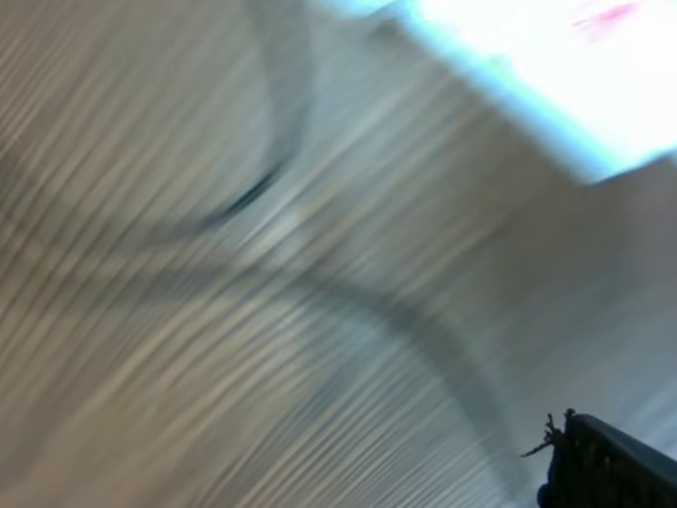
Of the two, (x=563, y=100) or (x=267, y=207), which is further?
(x=267, y=207)

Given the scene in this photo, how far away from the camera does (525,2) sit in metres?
0.216

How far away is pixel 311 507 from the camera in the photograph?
294 millimetres

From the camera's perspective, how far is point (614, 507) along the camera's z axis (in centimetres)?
8.6

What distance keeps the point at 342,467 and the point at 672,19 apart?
22.8cm

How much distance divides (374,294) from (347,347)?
0.028 m

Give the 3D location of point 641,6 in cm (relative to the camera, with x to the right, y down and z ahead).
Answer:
(10.4, -8.6, 21.1)

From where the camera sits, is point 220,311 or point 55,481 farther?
point 55,481

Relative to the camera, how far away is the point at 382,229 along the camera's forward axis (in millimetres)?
264

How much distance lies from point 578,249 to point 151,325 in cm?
19.8

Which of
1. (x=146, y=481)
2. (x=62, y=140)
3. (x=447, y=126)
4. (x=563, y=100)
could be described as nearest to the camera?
(x=563, y=100)

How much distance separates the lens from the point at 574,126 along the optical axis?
22.6 centimetres

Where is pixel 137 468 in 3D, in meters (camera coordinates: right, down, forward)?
(-0.106, 0.113, 0.304)

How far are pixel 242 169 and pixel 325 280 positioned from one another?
2.51 inches

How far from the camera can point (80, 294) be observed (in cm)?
29.1

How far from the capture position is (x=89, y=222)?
28.3cm

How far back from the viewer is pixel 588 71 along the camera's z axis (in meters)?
0.218

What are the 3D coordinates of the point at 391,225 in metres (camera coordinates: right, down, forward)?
(0.022, -0.013, 0.263)

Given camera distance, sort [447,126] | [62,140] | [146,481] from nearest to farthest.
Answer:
[447,126] < [62,140] < [146,481]

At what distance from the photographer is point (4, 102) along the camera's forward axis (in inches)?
10.95

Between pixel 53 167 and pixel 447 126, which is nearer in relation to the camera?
pixel 447 126

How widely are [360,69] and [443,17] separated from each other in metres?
0.040

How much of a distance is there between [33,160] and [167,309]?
0.335 feet
